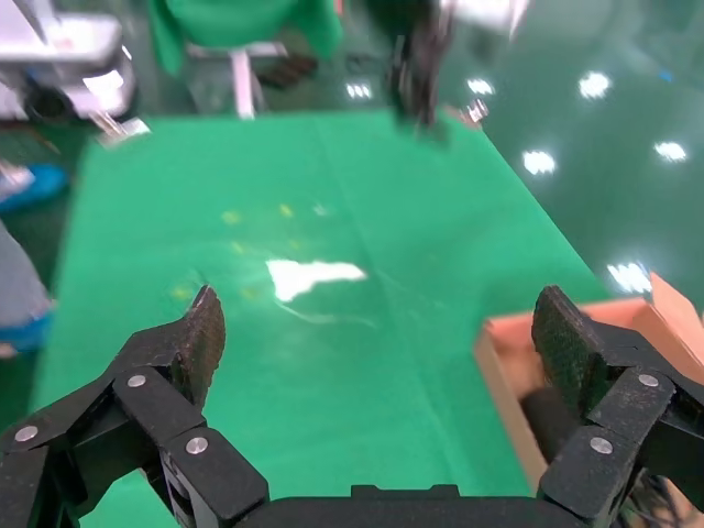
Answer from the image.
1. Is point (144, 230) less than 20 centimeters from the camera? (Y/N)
N
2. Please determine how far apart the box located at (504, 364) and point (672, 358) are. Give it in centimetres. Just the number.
15.4
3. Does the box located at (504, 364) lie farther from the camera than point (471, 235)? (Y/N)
N
